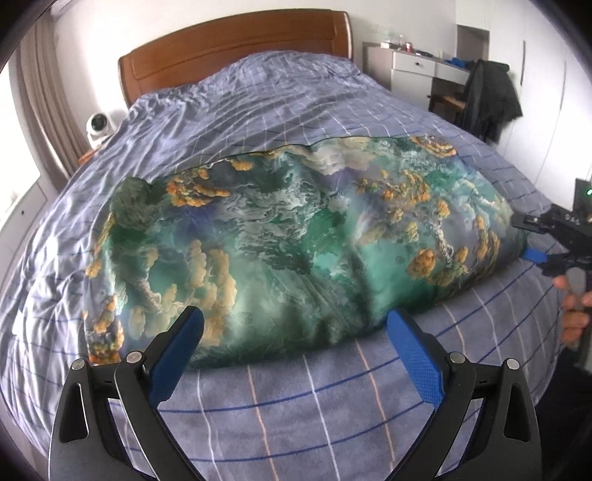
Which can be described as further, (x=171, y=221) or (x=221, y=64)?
(x=221, y=64)

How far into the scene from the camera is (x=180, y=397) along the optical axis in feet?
0.51

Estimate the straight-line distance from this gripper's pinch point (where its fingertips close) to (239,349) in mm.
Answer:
72

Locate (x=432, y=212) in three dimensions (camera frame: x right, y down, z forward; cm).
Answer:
(14.6, -3.5, 21.1)

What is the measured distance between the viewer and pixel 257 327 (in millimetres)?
166

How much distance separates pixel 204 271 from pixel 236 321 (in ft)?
0.18

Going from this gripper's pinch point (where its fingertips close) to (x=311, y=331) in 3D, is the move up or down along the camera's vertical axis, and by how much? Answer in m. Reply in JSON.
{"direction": "down", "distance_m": 0.031}

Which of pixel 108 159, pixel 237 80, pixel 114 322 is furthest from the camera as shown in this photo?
pixel 237 80

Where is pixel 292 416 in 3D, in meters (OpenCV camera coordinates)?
(-0.002, 0.135, 0.146)

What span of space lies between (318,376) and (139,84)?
2.06 metres

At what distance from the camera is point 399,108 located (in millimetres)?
687

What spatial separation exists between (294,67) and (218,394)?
1469 millimetres

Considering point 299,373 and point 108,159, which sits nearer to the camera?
point 299,373

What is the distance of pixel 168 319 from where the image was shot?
0.530 ft

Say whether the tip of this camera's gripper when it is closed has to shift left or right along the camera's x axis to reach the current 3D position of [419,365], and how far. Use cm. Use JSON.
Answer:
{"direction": "right", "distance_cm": 4.9}

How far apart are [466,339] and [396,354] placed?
7.6cm

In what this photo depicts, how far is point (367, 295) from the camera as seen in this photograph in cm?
17.7

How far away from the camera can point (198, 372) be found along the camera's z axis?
171 millimetres

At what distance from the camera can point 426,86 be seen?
1.30 metres

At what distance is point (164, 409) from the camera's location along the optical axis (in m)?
0.14

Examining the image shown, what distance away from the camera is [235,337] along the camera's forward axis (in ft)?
0.54

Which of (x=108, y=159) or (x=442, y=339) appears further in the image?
(x=108, y=159)

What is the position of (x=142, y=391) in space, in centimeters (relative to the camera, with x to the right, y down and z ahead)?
(-4.6, 4.4, 4.7)

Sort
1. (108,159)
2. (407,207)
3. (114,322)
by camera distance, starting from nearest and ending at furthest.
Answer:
(114,322) < (407,207) < (108,159)

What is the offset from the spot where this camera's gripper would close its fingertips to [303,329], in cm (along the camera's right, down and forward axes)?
(0.7, 2.9, 3.8)

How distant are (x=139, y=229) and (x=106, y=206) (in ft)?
0.87

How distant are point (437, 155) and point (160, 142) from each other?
73.9 centimetres
